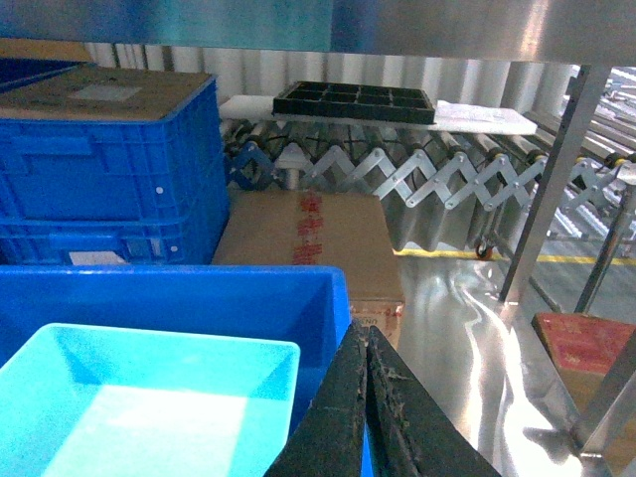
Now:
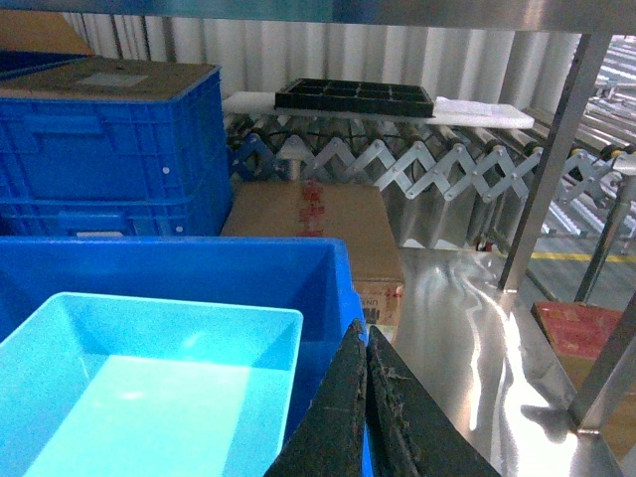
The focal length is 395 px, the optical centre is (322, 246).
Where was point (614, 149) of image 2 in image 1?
[618, 157]
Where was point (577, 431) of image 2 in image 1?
[580, 455]
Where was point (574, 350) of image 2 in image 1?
[576, 364]
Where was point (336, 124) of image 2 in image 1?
[335, 129]
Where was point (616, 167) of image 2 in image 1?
[620, 176]
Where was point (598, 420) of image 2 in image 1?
[602, 443]
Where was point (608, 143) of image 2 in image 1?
[612, 151]
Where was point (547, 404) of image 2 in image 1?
[549, 426]
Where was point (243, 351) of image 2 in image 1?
[240, 381]
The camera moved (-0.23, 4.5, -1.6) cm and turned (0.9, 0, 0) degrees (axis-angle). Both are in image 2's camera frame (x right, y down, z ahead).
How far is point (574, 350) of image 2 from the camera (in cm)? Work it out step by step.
Match in image 1: (576, 364)
Lens distortion: small
Without the rotation = (576, 364) rotated by (-0.9, 0, 0) degrees = (577, 371)
Shift in y = 371 - 350 = 21 px
Pixels from centre = 371 - 246 = 125 px
Depth = (focal length * move down - pixels from centre * move ahead) / shift = (395 * 4.5 - 125 * (-1.6)) / 21 = (1777.5 - (-200)) / 21 = 1977.5 / 21 = 94.2 cm
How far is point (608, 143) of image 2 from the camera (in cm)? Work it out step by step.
Match in image 1: (612, 151)
Lens distortion: small
Without the rotation = (612, 151) rotated by (-0.9, 0, 0) degrees = (611, 158)
Shift in y = 158 - 143 = 15 px
Pixels from centre = 158 - 246 = -88 px
Depth = (focal length * move down - pixels from centre * move ahead) / shift = (395 * 4.5 - (-88) * (-1.6)) / 15 = (1777.5 - 140.8) / 15 = 1636.7 / 15 = 109.1 cm
